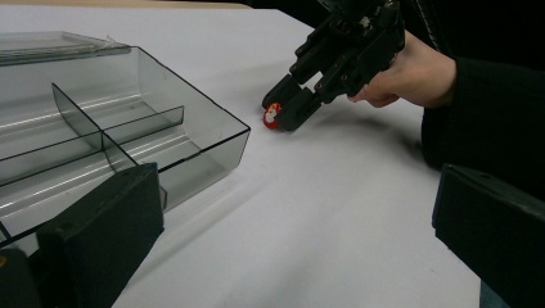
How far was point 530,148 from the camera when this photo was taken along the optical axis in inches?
10.13

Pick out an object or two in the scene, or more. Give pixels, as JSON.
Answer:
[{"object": "toy ring", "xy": [273, 116]}]

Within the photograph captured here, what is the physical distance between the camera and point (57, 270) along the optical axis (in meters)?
0.05

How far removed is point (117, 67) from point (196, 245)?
15.1 centimetres

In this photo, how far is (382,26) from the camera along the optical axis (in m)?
0.22

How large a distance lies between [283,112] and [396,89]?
118 mm

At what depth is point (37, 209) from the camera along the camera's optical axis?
14.6cm

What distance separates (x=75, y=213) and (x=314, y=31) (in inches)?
10.72

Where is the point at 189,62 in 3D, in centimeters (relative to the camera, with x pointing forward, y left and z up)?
(32.7, 9.6, 10.8)

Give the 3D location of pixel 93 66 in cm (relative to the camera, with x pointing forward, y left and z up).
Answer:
(19.9, 12.8, 6.3)

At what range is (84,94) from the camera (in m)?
0.21

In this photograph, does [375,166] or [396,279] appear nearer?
[396,279]

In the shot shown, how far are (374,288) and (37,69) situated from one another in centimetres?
25.2

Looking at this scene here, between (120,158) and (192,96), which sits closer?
(120,158)

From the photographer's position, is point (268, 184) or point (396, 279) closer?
point (396, 279)

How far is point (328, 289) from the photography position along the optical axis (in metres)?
0.16

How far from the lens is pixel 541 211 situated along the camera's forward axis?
60 millimetres

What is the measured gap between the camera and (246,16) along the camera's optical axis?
542 mm
